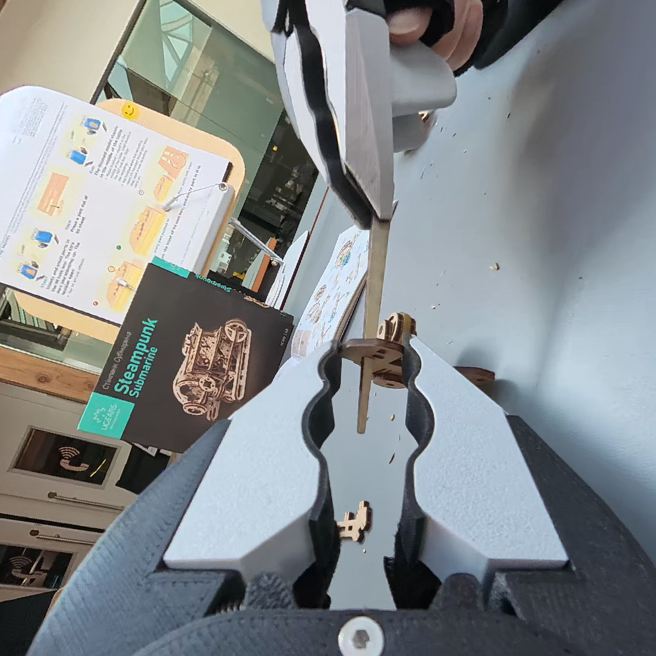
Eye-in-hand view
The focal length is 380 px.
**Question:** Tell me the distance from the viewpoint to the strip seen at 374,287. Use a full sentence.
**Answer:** The estimated depth of the strip seen at 374,287 from the camera is 6.0 inches.

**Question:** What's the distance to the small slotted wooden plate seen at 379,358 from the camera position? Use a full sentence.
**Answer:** From the lens, the small slotted wooden plate seen at 379,358 is about 5.5 inches away.

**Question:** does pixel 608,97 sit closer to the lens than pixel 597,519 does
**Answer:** No

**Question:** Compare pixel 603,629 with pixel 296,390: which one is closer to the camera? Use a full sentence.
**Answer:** Between pixel 603,629 and pixel 296,390, the one more in the foreground is pixel 603,629.

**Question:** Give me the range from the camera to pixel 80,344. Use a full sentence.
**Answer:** Pixel 80,344 sits 156.4 inches from the camera.

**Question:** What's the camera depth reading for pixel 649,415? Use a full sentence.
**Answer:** In camera coordinates, pixel 649,415 has a depth of 3.3 inches.

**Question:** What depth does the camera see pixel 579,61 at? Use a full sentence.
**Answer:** The distance from the camera to pixel 579,61 comes out to 6.8 inches.

